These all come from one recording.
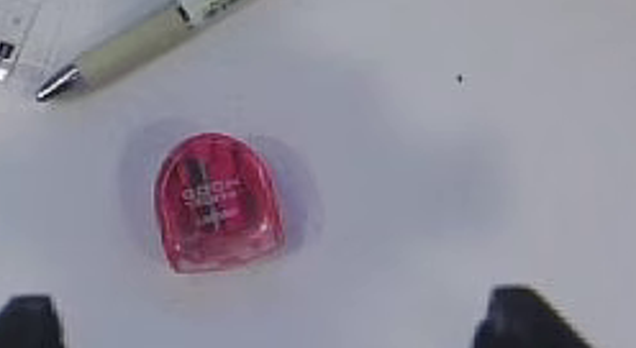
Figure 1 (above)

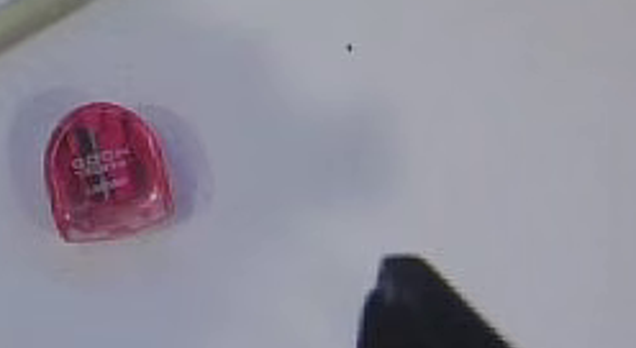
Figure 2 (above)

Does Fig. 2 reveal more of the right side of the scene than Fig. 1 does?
yes
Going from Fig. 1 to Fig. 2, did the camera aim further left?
no
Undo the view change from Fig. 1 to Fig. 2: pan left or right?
left
